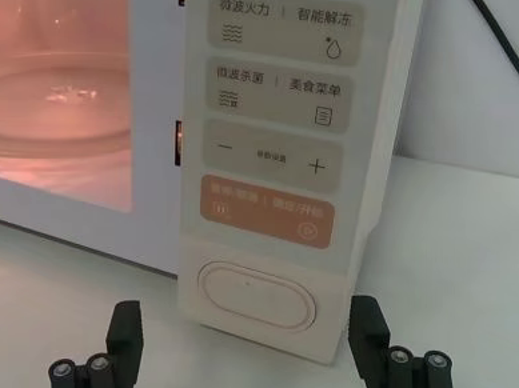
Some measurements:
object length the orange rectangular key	6 cm.
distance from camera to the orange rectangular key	23 cm.
